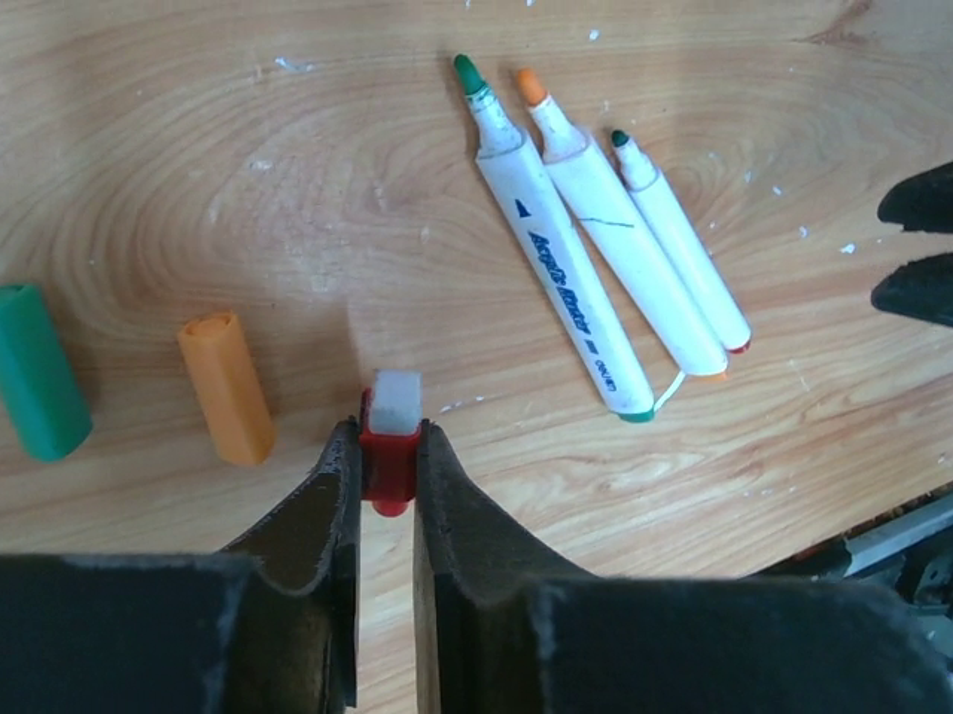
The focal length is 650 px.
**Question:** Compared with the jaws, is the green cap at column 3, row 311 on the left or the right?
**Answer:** left

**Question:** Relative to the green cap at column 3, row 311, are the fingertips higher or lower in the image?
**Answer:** lower

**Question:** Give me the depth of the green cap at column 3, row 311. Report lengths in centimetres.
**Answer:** 10.7 centimetres

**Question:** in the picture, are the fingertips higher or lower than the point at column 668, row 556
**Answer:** higher

